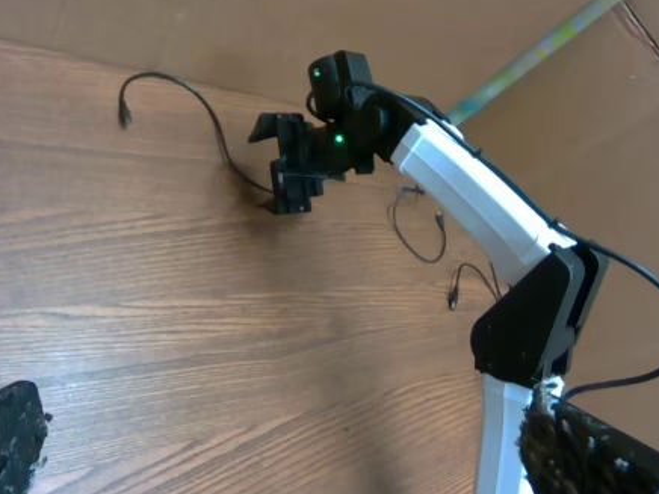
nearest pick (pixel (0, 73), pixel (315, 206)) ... pixel (0, 73)
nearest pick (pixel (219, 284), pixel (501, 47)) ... pixel (219, 284)
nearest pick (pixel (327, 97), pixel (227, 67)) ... pixel (327, 97)
